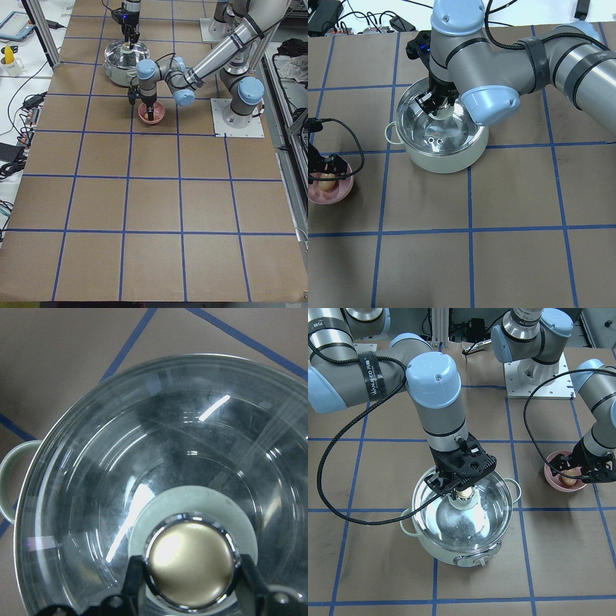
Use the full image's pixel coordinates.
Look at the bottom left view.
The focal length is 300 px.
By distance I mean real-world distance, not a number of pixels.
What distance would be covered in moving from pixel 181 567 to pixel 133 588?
0.100 ft

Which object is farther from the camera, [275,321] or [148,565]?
[275,321]

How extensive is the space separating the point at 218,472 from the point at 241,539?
3.75 inches

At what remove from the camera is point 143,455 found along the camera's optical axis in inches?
9.75

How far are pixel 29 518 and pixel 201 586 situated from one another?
131 millimetres

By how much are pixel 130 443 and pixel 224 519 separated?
0.350 ft

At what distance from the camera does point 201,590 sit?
0.141m

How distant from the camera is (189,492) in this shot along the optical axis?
0.550ft

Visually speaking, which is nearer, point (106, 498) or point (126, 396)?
point (126, 396)

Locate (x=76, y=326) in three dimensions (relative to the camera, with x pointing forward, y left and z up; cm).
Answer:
(36.8, 9.6, 16.7)

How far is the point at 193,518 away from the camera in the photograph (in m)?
0.146

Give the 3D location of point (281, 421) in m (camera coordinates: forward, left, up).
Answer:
(0.208, -0.091, 0.029)

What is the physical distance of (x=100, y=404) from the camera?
0.709ft

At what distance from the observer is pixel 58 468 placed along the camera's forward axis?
0.720ft

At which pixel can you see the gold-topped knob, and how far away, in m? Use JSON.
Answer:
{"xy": [192, 565], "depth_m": 0.143}

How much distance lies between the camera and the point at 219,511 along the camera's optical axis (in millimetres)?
167

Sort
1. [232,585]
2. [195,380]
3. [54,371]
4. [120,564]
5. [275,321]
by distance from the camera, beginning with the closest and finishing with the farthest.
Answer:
[232,585] → [195,380] → [120,564] → [275,321] → [54,371]

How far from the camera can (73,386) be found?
0.362m
